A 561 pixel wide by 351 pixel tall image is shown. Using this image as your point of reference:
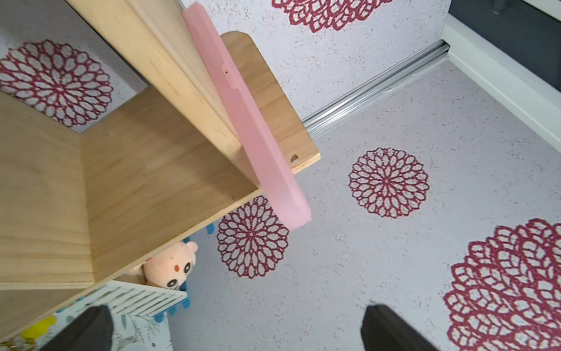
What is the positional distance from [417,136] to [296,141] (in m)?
0.550

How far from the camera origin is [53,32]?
0.366m

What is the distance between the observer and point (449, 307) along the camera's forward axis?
60.2 cm

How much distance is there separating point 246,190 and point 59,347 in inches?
7.49

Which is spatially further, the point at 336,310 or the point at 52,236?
the point at 336,310

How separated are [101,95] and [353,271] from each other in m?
0.635

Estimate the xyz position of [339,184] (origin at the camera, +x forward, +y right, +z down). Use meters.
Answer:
(0.736, 0.143, 0.022)

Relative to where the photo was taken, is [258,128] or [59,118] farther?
[59,118]

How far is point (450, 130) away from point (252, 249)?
557 mm

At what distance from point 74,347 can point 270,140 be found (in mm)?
147

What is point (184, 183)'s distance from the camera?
0.280m

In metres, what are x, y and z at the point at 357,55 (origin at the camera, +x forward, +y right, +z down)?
(0.657, 0.173, -0.262)

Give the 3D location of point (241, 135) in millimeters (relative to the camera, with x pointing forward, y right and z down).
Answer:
(192, -29, -27)

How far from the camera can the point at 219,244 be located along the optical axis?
774 millimetres

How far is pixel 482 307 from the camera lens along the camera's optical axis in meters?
0.588

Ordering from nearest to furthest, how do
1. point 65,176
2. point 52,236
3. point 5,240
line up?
point 5,240 < point 52,236 < point 65,176

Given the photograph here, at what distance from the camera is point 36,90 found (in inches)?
16.48

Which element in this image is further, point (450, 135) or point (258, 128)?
point (450, 135)

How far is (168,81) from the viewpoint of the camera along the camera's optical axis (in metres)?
0.125

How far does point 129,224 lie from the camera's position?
286mm

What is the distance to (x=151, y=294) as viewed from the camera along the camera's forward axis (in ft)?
1.770

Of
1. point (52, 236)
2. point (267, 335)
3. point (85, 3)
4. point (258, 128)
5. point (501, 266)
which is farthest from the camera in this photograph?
point (267, 335)

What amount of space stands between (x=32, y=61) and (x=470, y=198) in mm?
863
